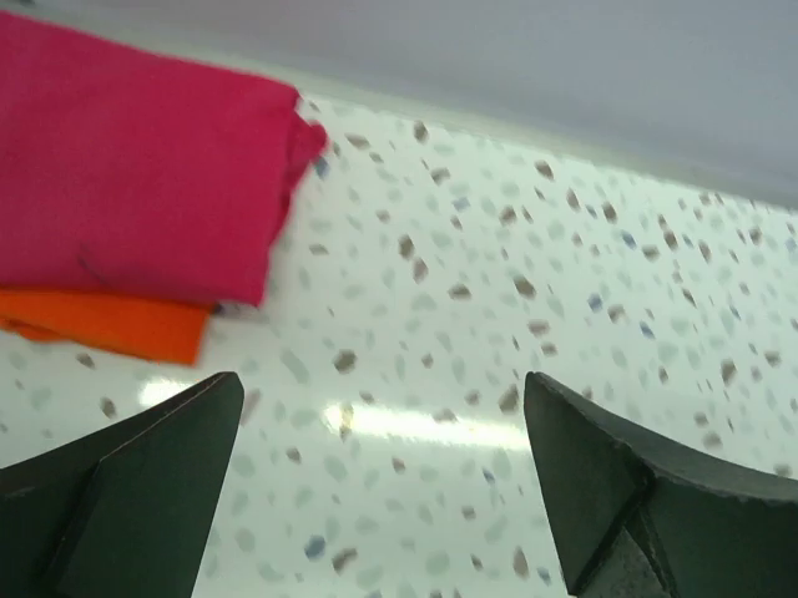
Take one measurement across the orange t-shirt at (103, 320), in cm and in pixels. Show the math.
Real size ≈ 3.9 cm
Edges: (100, 349), (107, 292)
Size in pixels = √((107 - 100)² + (349 - 292)²) = 57 px
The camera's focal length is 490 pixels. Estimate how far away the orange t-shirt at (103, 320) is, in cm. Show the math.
Depth = focal length · real size / size in pixels = 490 · 3.9 / 57 = 33.5 cm
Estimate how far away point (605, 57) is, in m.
0.397
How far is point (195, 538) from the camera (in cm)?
11.5
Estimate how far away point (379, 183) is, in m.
0.433
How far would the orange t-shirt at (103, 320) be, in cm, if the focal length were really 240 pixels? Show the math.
Depth = focal length · real size / size in pixels = 240 · 3.9 / 57 = 16.4 cm
